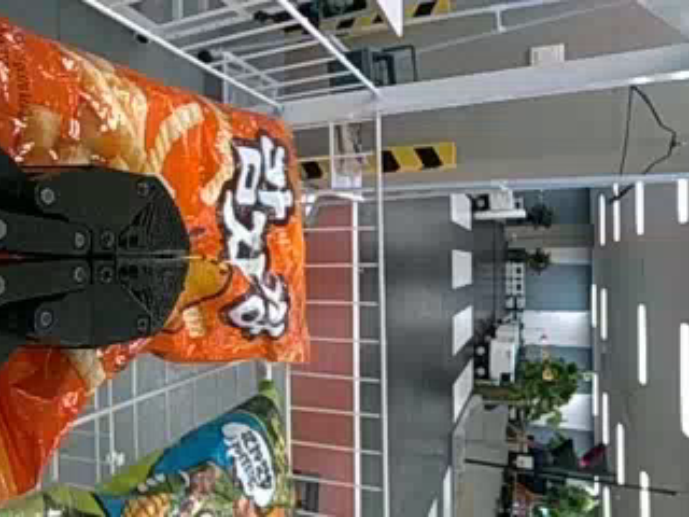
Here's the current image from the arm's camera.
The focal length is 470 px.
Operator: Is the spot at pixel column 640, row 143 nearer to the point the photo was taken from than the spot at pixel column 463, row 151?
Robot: yes
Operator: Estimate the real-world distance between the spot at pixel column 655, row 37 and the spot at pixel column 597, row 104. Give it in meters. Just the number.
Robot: 0.28
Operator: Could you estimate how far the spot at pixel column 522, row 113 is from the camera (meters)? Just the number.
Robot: 1.84
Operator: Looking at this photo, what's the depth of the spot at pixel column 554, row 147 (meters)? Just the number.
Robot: 1.82
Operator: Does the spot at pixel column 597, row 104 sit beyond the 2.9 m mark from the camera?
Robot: no
